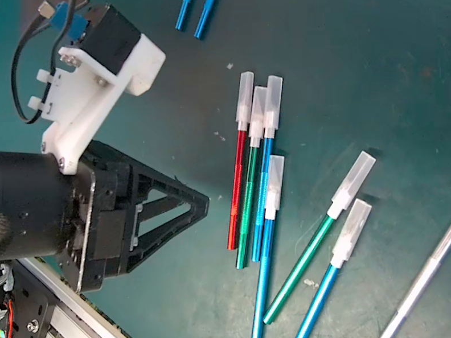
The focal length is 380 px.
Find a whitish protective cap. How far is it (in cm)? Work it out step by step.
Pixel: (349, 188)
Opposite edges: (331, 216), (370, 155)
Size in the image = √((370 − 331)² + (216 − 155)²) = 72 px
Real size ≈ 4.9 cm
Distance from the camera = focal length × real size / size in the image = 380 × 4.9 / 72 = 25.9 cm
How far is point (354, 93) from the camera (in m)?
0.289
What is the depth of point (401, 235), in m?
0.260
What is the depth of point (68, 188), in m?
0.215
